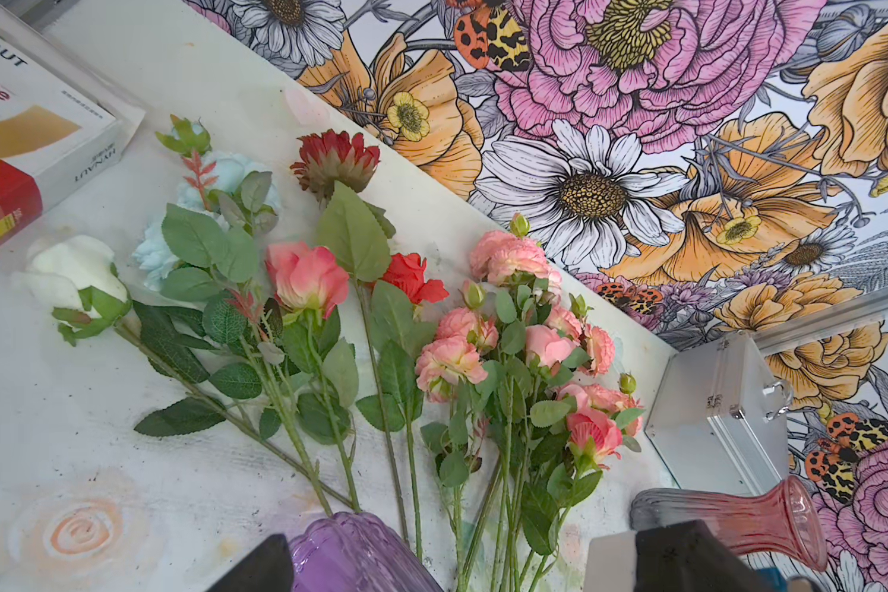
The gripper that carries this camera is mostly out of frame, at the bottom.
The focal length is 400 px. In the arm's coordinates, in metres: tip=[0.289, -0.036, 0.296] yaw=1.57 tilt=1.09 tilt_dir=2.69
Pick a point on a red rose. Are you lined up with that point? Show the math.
Red rose: at (404, 275)
Where the gripper would land, going straight down: (245, 548)
Offset right in the picture ≈ 0.087 m
Offset up in the picture ≈ 0.242 m
Picture right, in the arm's axes = (cos(yaw), sin(yaw)) = (cos(1.57), sin(1.57)) = (0.001, 1.000)
Picture up, in the arm's axes = (-sin(yaw), cos(yaw)) = (-1.000, 0.001)
Move = offset right × picture right + offset up × picture up = 0.087 × (0.001, 1.000) + 0.242 × (-1.000, 0.001) = (-0.242, 0.087) m
Target = tip + move = (0.289, -0.036) + (-0.242, 0.087) = (0.047, 0.051) m
Length of the move = √((-0.242)² + 0.087²) = 0.257 m
Lined up (within 0.02 m)? 0.257 ≥ 0.02, so no
